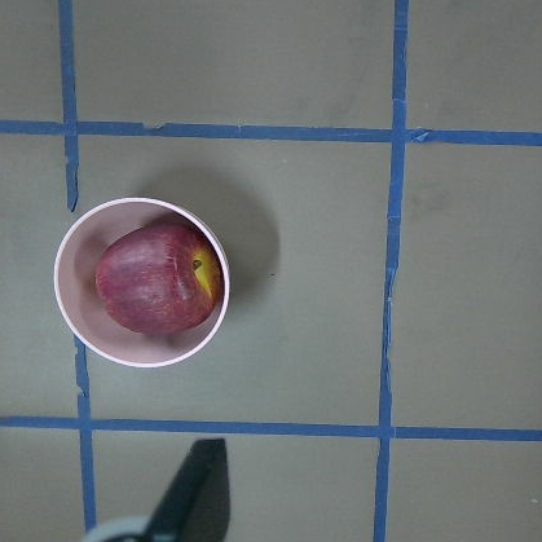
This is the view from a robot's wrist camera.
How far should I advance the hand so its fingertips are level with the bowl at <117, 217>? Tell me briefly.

27.8 cm ahead.

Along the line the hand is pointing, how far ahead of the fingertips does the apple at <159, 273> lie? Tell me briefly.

Around 24.6 cm forward.

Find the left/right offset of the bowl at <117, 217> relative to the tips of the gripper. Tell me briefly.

Looks like 19.2 cm left.

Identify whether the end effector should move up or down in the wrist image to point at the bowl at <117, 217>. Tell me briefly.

It's up.

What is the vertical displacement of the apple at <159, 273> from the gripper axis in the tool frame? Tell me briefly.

Roughly 0.5 cm up.

